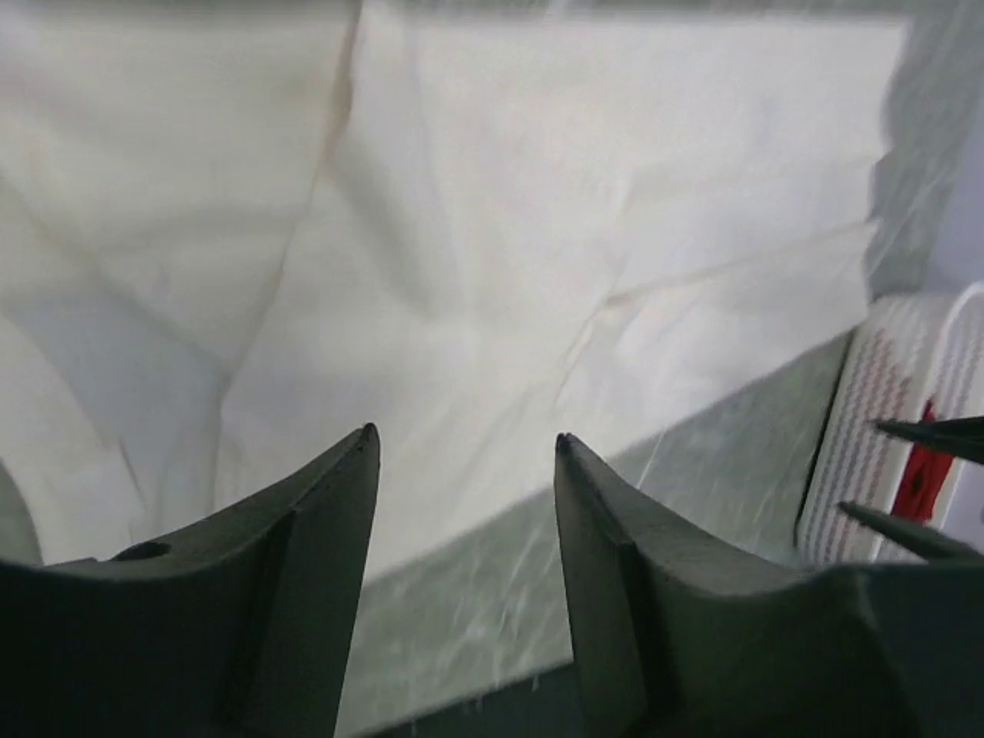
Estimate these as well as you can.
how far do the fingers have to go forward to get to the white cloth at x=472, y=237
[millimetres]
roughly 157 millimetres

